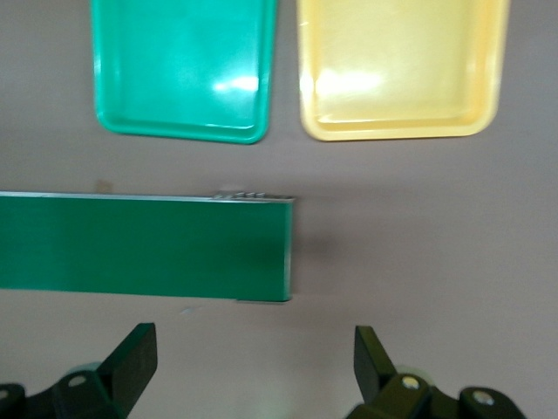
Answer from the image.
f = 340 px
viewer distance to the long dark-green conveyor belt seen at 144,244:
19.3 in
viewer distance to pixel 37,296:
23.7 in
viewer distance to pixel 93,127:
20.6 in
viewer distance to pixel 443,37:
18.3 in
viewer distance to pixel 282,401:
24.8 in
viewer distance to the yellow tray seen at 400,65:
18.8 in
